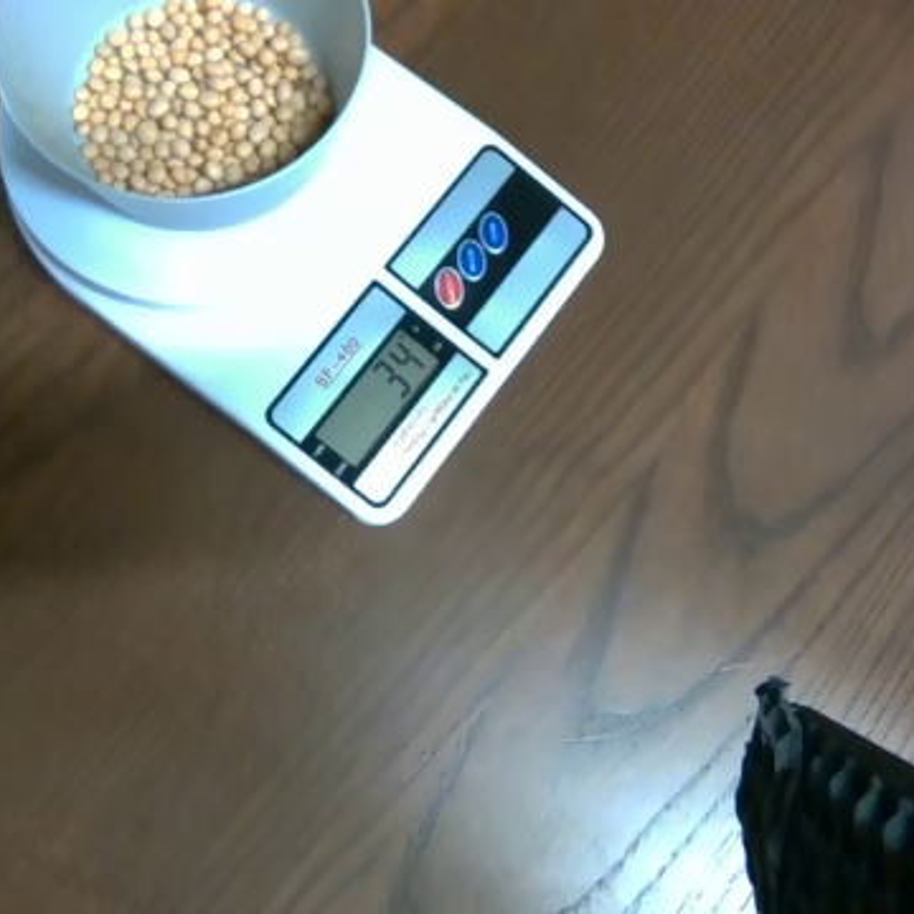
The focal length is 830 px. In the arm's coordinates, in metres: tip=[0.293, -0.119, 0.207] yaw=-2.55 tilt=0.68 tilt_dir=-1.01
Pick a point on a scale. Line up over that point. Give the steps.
Scale: pixel (344, 316)
Going straight down, the gripper lands at: (346, 676)
Error right in the image ≈ -0.003 m
Error up in the image ≈ 0.131 m
Image right, in the arm's axes = (cos(yaw), sin(yaw)) = (cos(-2.55), sin(-2.55)) = (-0.830, -0.558)
Image up, in the arm's axes = (-sin(yaw), cos(yaw)) = (0.558, -0.830)
Move = error right × image right + error up × image up = -0.003 × (-0.830, -0.558) + 0.131 × (0.558, -0.830) = (0.076, -0.107) m
Target = tip + move = (0.293, -0.119) + (0.076, -0.107) = (0.369, -0.226) m
Distance to move = √(0.076² + (-0.107)²) = 0.131 m
Lined up before the move (within 0.02 m)? 0.131 ≥ 0.02, so no
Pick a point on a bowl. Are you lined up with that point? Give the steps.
Bowl: pixel (39, 90)
Going straight down, the gripper lands at: (346, 676)
Error right in the image ≈ -0.106 m
Error up in the image ≈ 0.189 m
Image right, in the arm's axes = (cos(yaw), sin(yaw)) = (cos(-2.55), sin(-2.55)) = (-0.830, -0.558)
Image up, in the arm's axes = (-sin(yaw), cos(yaw)) = (0.558, -0.830)
Move = error right × image right + error up × image up = -0.106 × (-0.830, -0.558) + 0.189 × (0.558, -0.830) = (0.193, -0.098) m
Target = tip + move = (0.293, -0.119) + (0.193, -0.098) = (0.486, -0.217) m
Distance to move = √(0.193² + (-0.098)²) = 0.216 m
Lined up (within 0.02 m)? 0.216 ≥ 0.02, so no
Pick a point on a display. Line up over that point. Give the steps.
Display: pixel (394, 379)
Going straight down, the gripper lands at: (346, 676)
Error right in the image ≈ 0.016 m
Error up in the image ≈ 0.108 m
Image right, in the arm's axes = (cos(yaw), sin(yaw)) = (cos(-2.55), sin(-2.55)) = (-0.830, -0.558)
Image up, in the arm's axes = (-sin(yaw), cos(yaw)) = (0.558, -0.830)
Move = error right × image right + error up × image up = 0.016 × (-0.830, -0.558) + 0.108 × (0.558, -0.830) = (0.047, -0.099) m
Target = tip + move = (0.293, -0.119) + (0.047, -0.099) = (0.340, -0.218) m
Distance to move = √(0.047² + (-0.099)²) = 0.110 m
Lined up before the move (within 0.02 m)? 0.110 ≥ 0.02, so no
